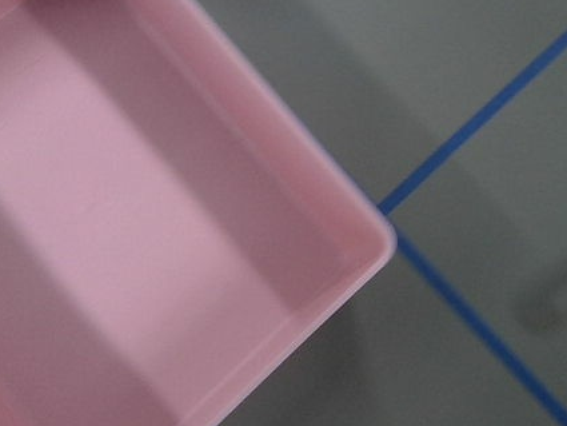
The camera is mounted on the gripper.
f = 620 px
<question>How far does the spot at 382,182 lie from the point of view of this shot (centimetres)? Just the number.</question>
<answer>44.5</answer>
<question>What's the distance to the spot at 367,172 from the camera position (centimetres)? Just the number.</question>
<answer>44.6</answer>
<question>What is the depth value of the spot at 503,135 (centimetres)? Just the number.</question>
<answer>45.4</answer>
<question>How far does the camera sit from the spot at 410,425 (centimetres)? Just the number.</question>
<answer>41.8</answer>
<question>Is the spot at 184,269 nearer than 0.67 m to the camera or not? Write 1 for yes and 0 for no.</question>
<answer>1</answer>
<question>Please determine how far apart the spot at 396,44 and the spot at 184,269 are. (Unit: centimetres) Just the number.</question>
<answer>22.7</answer>
